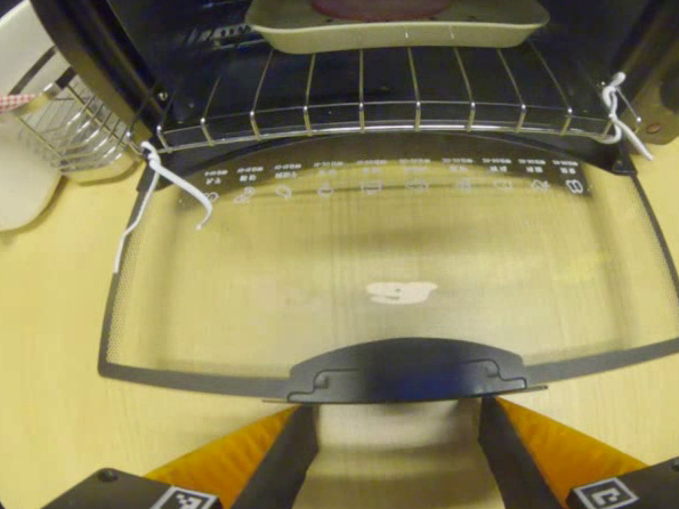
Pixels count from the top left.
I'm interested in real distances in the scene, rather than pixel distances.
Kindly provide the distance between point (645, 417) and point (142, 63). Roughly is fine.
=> My estimate is 34 cm.
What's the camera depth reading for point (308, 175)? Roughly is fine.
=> Maybe 19 cm.
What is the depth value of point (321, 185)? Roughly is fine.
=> 19 cm from the camera.
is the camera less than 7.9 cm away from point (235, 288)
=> no
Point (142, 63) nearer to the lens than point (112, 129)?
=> yes
